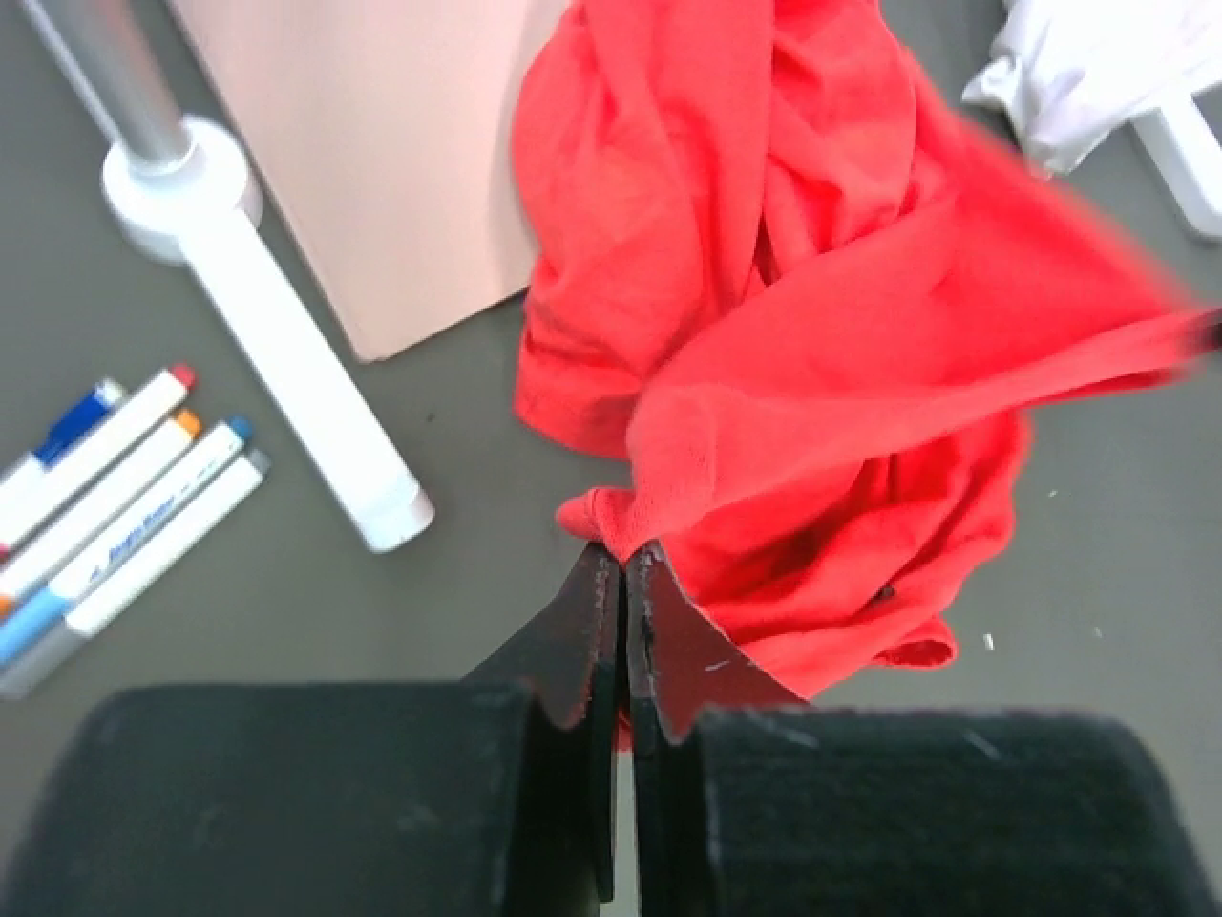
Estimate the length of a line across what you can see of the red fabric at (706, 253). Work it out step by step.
Real size ≈ 27.8 cm
Endpoints: (519, 108), (1011, 490)
Apparent size = √((1011 − 519)² + (490 − 108)²) = 623 px
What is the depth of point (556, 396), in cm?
33.0
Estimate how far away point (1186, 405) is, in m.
0.422
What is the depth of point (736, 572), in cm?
31.1
